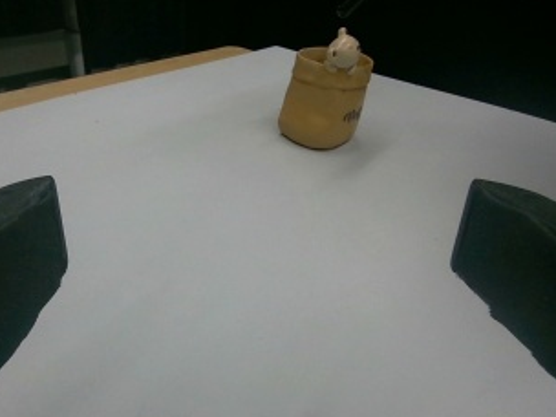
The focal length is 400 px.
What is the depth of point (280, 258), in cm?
25.2
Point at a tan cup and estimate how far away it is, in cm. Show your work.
Pixel: (320, 112)
Edges: (288, 88), (361, 108)
Apparent size = sqrt((361 - 288)^2 + (108 - 88)^2) = 76 px
Physical size ≈ 7.0 cm
Depth = focal length * physical size / apparent size = 400 * 7.0 / 76 = 36.8 cm
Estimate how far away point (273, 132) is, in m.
0.410
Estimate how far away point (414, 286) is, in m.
0.242
